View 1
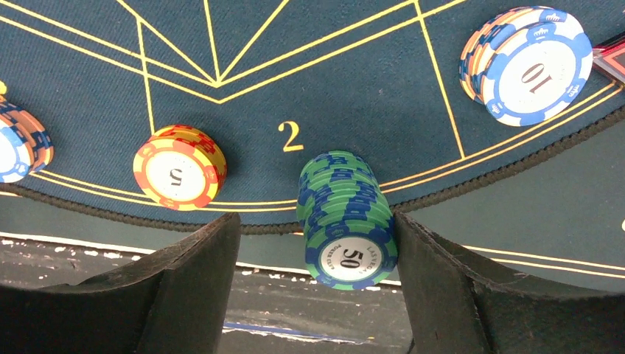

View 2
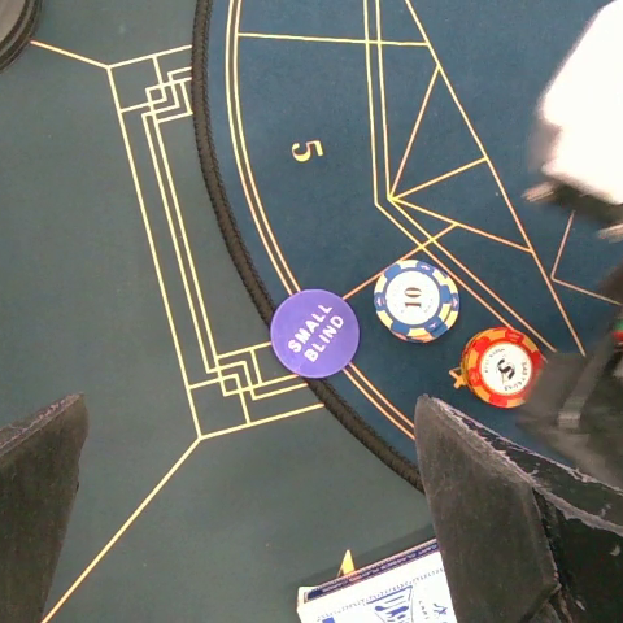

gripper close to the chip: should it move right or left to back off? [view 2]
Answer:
Left
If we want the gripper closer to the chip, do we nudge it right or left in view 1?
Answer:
Right
